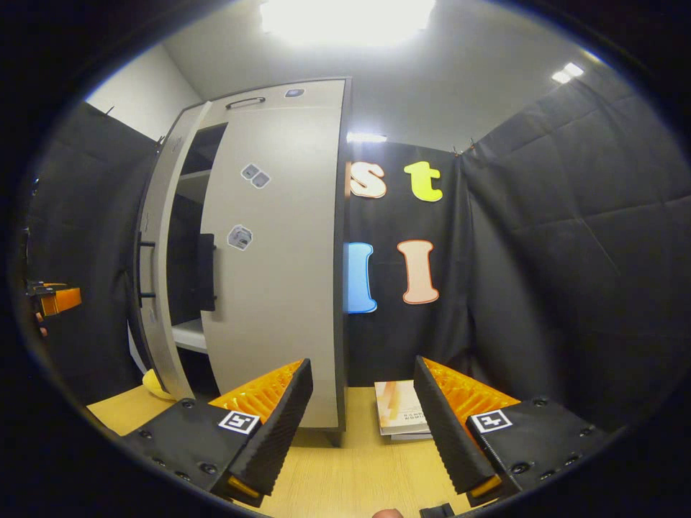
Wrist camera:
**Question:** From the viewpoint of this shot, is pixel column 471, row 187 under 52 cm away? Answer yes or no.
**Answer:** No

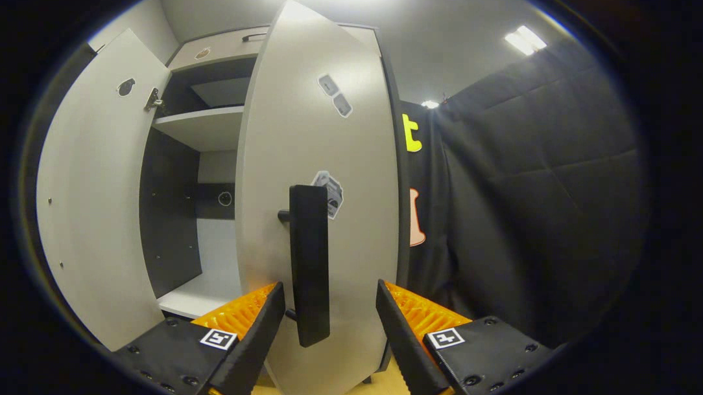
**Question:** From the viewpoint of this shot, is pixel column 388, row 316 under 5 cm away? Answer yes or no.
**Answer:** No

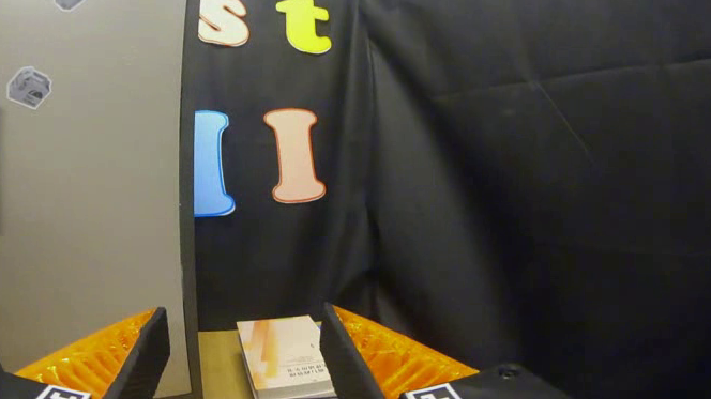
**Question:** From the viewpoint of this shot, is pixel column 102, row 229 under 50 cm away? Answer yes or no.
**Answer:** Yes

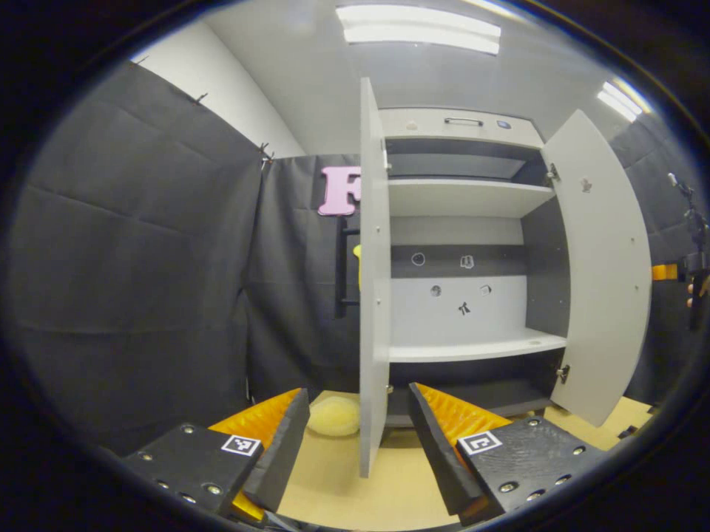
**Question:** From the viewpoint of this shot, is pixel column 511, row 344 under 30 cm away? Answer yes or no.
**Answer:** No

